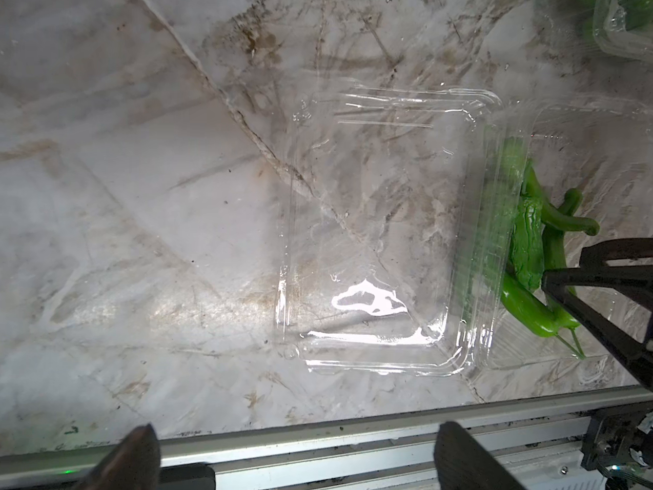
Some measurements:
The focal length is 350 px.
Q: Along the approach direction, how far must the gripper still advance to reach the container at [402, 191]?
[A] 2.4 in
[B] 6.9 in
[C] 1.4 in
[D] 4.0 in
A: B
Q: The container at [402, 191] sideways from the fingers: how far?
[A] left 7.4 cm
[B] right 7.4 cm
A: B
